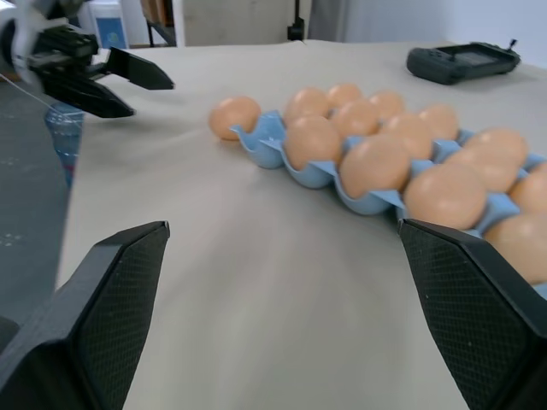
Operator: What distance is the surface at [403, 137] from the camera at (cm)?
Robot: 25.8 cm.
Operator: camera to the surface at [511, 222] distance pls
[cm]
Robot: About 19.1 cm.
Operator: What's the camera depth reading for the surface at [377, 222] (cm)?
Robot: Looks like 23.8 cm.
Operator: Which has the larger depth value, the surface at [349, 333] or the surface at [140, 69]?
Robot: That's the surface at [140, 69].
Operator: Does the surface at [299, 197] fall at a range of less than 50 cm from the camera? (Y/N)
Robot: Y.
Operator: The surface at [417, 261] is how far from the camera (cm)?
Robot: Estimated at 9.4 cm.
